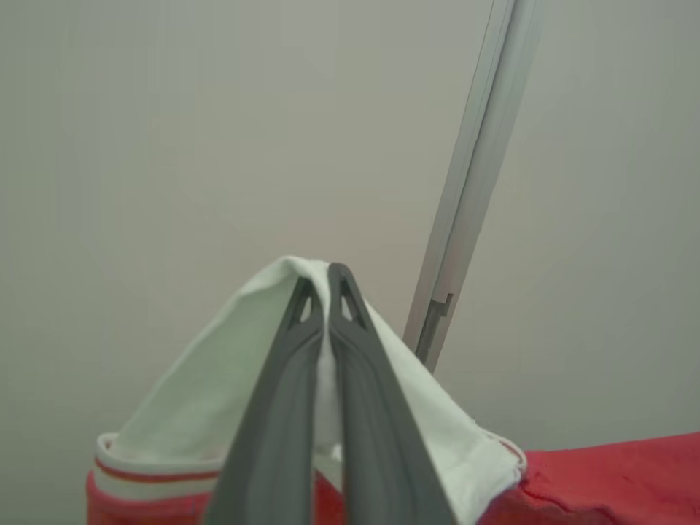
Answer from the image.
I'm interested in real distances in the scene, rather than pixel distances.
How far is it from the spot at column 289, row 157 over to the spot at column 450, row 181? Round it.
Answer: 20 cm
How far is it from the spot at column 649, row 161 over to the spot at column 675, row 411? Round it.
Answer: 54 cm
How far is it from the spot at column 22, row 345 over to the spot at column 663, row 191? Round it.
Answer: 87 cm
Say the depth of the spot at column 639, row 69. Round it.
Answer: 47 cm
